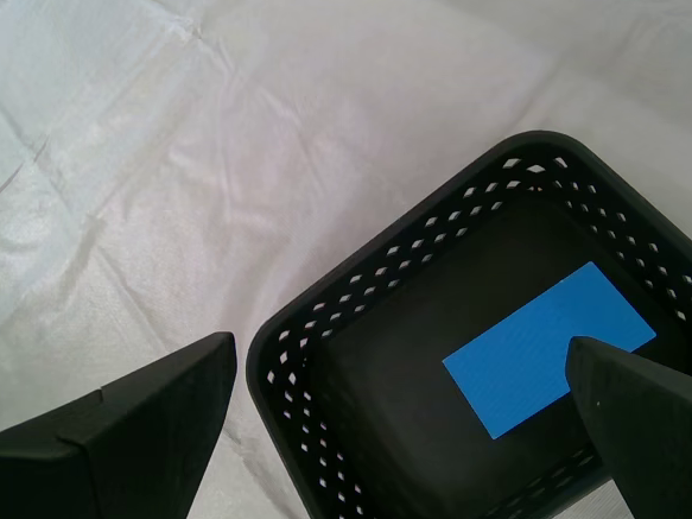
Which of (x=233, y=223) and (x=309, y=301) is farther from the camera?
(x=233, y=223)

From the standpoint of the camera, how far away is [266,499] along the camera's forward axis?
0.863 ft

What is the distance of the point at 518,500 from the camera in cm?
21.4

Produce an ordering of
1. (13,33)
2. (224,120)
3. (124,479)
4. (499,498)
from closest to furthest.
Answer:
(124,479)
(499,498)
(224,120)
(13,33)

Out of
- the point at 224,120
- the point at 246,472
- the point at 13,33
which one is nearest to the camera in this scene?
the point at 246,472

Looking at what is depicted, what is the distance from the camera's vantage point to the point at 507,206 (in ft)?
0.84

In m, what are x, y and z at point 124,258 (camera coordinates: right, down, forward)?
(-0.166, -0.001, 0.348)

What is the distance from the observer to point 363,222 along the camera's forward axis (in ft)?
0.94

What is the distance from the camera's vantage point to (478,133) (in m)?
0.28

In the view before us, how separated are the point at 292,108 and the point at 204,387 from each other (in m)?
0.28

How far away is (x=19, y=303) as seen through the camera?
14.68 inches

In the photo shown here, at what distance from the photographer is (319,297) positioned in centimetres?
23.1

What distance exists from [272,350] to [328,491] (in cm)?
7.3

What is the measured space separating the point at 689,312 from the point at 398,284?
0.14 m

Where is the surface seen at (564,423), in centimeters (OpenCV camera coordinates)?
(10.8, 8.1, 22.0)

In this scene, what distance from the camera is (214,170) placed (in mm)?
341

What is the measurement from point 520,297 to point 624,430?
167 millimetres

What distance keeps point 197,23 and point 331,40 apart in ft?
0.44

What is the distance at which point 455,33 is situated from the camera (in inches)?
11.70

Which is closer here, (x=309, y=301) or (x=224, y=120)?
(x=309, y=301)

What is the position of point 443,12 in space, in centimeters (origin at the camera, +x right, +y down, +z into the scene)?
(6.5, -16.4, 30.4)

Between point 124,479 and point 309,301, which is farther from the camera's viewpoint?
point 309,301

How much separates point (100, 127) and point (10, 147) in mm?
106
